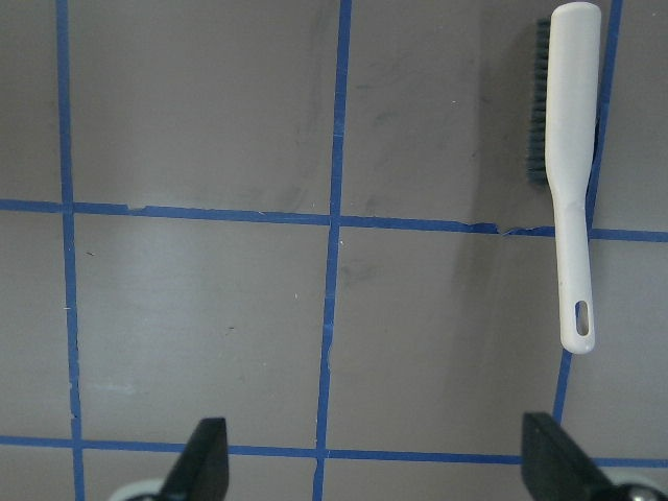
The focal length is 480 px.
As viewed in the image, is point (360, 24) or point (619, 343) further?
point (619, 343)

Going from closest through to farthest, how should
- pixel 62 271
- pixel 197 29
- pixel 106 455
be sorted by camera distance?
pixel 197 29
pixel 62 271
pixel 106 455

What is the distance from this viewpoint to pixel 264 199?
1.449ft

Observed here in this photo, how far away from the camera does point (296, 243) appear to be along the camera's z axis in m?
0.450

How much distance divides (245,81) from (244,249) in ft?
0.489

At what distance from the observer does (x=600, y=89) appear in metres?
0.427

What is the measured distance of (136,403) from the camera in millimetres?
479

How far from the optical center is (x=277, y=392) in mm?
479

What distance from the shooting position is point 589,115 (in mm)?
381

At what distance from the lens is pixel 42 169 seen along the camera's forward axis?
433 mm

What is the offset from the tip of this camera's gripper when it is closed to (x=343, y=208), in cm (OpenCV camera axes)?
(-0.4, -9.8, 28.4)

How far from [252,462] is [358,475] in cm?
11.0

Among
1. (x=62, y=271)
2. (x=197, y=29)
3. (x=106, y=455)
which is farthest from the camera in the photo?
(x=106, y=455)

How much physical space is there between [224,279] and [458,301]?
22.3 centimetres

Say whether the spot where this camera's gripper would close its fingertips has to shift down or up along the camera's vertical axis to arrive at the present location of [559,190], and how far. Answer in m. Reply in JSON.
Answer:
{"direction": "up", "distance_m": 0.107}

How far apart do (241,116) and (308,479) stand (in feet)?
1.198

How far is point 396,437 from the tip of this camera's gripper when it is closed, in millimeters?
358

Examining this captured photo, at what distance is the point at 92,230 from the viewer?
44.4 centimetres

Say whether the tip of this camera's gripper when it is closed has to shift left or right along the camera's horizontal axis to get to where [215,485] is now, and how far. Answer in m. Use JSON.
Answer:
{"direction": "left", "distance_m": 0.045}

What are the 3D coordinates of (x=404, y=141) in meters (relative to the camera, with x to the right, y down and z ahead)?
(0.062, -0.099, 0.434)

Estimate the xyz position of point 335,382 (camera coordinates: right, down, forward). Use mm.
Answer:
(0, 129, 478)

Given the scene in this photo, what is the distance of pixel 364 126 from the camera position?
43.1cm

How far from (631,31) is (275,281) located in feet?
1.264

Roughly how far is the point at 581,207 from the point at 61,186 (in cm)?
44.9

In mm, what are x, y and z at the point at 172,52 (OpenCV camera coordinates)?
(-140, -171, 416)

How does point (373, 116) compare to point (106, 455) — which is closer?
point (373, 116)

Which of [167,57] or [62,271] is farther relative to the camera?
[62,271]
